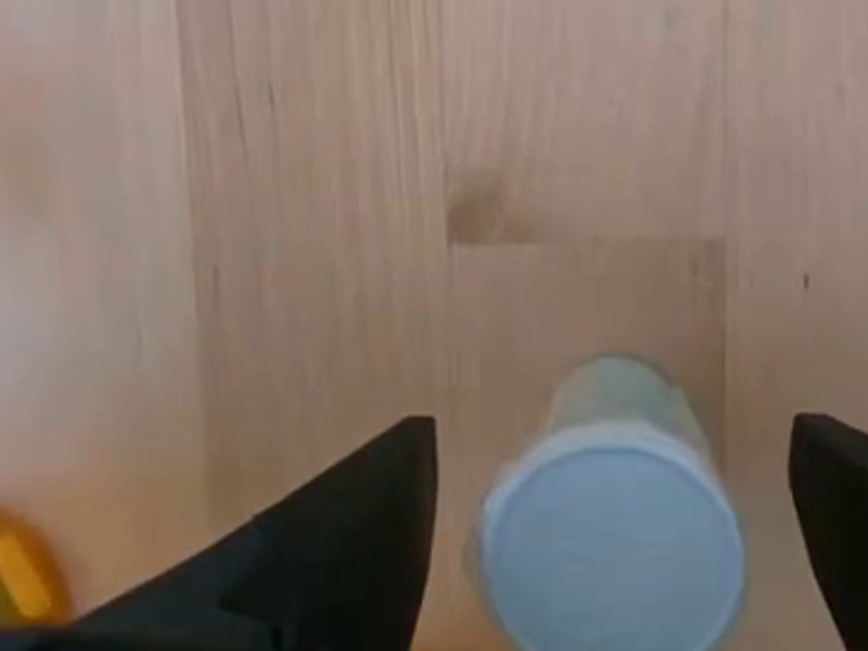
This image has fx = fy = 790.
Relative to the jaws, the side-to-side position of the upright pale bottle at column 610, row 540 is 0.005 meters to the left.
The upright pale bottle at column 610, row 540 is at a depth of 0.074 meters.
